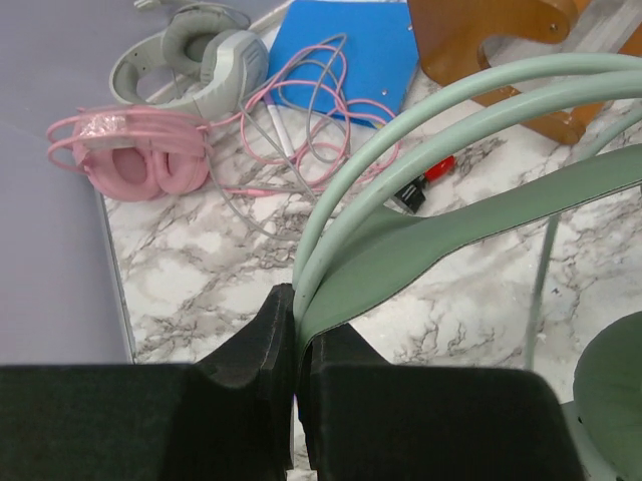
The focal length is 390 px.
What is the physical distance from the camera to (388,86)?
0.471 meters

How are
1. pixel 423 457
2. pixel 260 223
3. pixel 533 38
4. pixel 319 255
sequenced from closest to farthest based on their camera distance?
pixel 423 457 < pixel 319 255 < pixel 533 38 < pixel 260 223

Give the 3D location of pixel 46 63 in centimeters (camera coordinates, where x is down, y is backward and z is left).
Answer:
(-25.4, -54.2, 38.8)

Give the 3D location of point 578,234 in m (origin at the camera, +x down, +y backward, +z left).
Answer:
(-0.010, -0.389, -0.254)

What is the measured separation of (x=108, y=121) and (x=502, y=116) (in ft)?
1.312

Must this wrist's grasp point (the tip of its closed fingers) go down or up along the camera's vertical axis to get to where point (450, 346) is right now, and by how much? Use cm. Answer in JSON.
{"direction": "down", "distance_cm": 8.7}

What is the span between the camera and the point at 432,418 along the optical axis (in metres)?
0.031

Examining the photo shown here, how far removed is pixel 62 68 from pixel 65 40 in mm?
50

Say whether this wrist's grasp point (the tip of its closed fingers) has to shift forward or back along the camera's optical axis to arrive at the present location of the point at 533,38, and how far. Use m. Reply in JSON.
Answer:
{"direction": "forward", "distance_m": 0.158}

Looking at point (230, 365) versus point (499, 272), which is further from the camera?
point (499, 272)

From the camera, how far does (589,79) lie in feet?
0.264

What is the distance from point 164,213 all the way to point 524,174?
48.3 centimetres

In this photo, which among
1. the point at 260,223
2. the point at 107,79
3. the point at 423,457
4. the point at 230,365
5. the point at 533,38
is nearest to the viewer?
the point at 423,457

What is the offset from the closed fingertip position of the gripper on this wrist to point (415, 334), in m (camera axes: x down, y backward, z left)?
(0.077, -0.276, -0.106)

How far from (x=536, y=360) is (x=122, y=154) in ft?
1.823

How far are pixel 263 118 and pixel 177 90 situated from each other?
0.576ft

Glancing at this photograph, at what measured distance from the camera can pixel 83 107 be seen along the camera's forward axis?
0.630 meters

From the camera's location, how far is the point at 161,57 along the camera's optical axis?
0.562 metres

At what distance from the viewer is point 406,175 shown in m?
0.091

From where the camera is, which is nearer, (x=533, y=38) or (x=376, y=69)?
(x=533, y=38)

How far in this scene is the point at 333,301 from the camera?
0.337ft

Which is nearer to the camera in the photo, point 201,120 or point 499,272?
point 499,272

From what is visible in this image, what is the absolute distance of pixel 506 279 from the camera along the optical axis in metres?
0.405

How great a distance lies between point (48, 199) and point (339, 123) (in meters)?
0.468

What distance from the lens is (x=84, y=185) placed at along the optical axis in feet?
2.242

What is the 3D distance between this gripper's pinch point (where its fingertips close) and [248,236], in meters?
0.388

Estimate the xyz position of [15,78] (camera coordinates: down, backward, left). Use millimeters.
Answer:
(-235, -547, 434)
